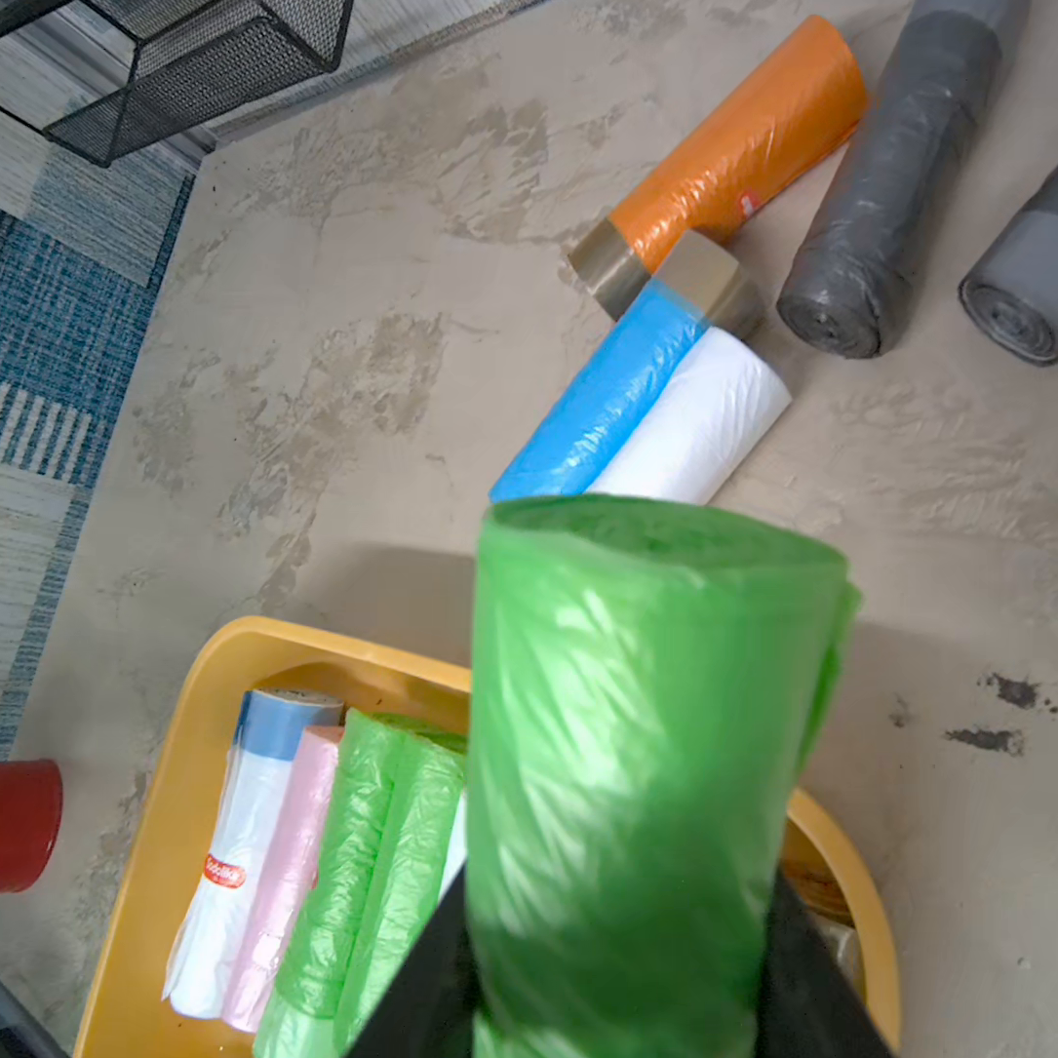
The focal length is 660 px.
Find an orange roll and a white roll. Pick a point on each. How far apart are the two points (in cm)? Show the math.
Orange roll: pixel (793, 109), depth ≈ 29.5 cm
White roll: pixel (721, 402), depth ≈ 27.2 cm
Difference in the image plane ≈ 13.2 cm
Depth difference = 29.5 − 27.2 = 2.3 cm
Straight-line distance = √(difference in the image plane² + depth difference²) = √(13.2² + 2.3²) = 13.4 cm
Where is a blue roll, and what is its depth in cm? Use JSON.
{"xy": [617, 386], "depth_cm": 29.8}
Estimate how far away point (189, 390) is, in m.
0.586
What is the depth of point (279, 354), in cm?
52.5
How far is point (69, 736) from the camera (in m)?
0.539
